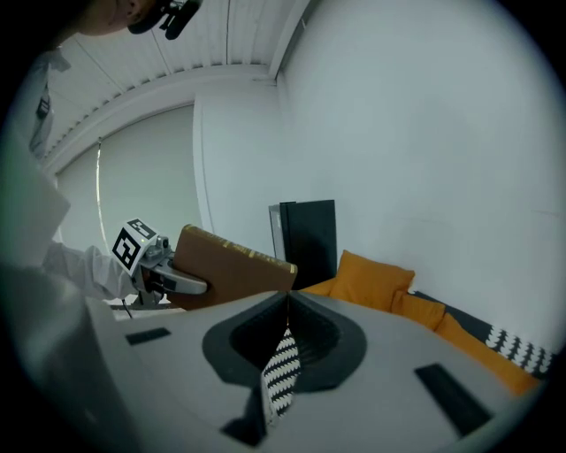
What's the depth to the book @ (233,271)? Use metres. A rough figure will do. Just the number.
0.21
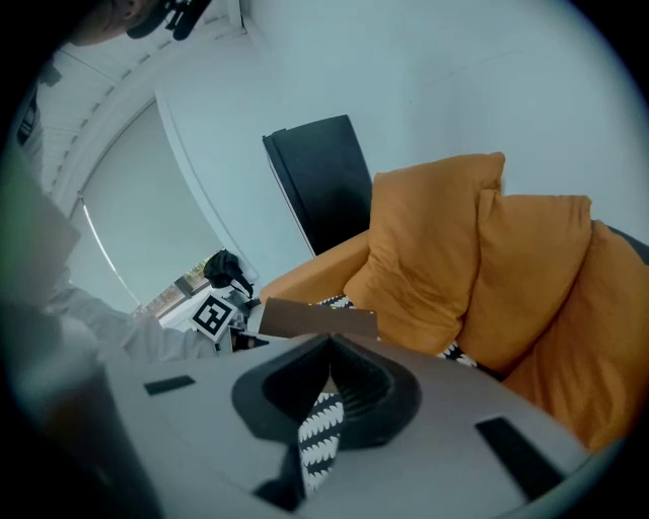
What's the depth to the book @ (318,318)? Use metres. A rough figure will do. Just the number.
0.27
